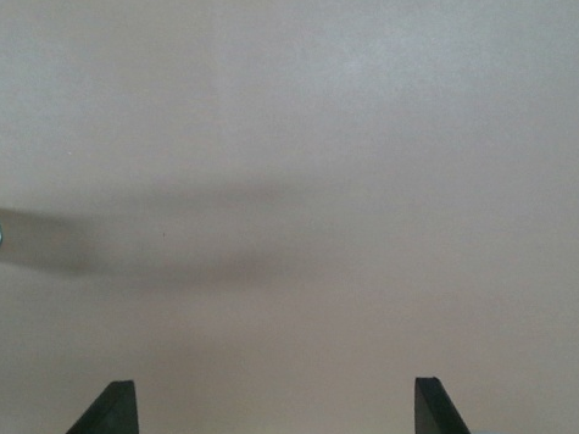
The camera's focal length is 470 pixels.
Operator: the depth at the point at column 516, row 313?
[a] 0.30 m [b] 0.63 m
Robot: [b]
Operator: distance from camera to the point at column 12, row 387?
[a] 0.99 m [b] 0.70 m
Robot: [b]
Operator: depth from camera for the point at column 71, row 226
[a] 0.38 m [b] 0.64 m
Robot: [b]
Operator: Given 0.9 m, is the point at column 536, row 410 nearer the camera than that?
[a] Yes [b] No
Robot: [a]
Operator: The point at column 201, row 373 — depth?
[a] 0.68 m [b] 0.32 m [c] 0.15 m
Robot: [a]
Operator: Now find how far the point at column 516, row 313 is from the point at column 12, row 387.
[a] 0.36 m [b] 1.45 m [c] 0.18 m [d] 0.72 m
Robot: [d]
Operator: distance from camera to the point at column 539, row 406?
[a] 0.42 m [b] 1.03 m [c] 0.27 m [d] 0.66 m
Robot: [d]
